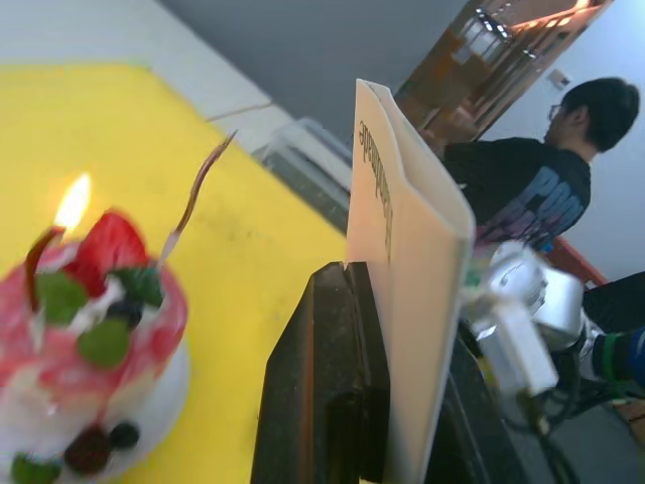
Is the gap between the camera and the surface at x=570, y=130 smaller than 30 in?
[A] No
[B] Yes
A
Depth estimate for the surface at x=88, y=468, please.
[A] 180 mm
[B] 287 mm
A
